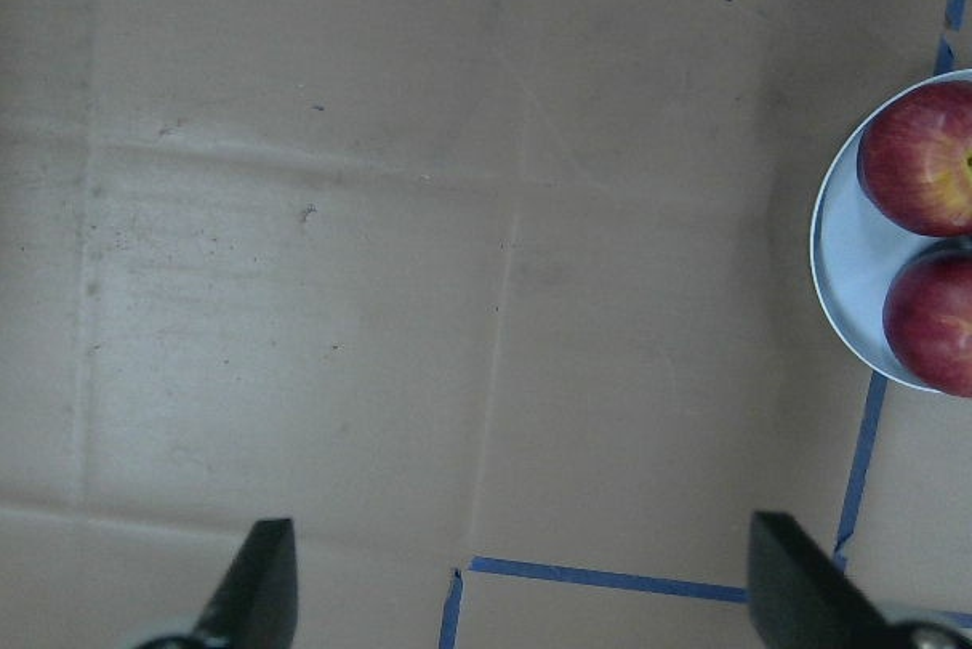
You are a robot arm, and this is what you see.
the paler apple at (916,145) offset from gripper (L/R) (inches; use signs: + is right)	+8.1
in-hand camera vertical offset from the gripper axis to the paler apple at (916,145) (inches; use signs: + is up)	+3.7
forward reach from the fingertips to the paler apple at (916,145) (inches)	8.3
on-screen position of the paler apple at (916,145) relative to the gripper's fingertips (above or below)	above
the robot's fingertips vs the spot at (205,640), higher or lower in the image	higher
